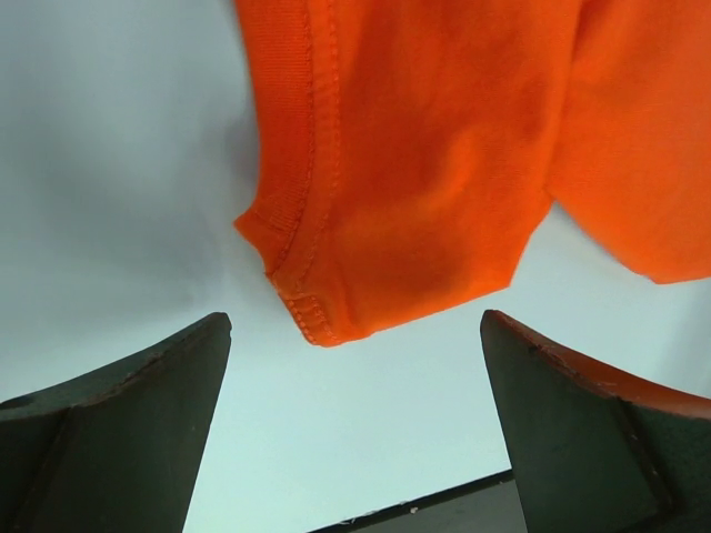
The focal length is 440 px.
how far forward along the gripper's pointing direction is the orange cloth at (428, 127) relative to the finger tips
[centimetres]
~4.7 centimetres
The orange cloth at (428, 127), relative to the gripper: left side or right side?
right
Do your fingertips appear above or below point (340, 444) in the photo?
above
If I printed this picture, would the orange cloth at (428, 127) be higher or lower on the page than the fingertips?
higher
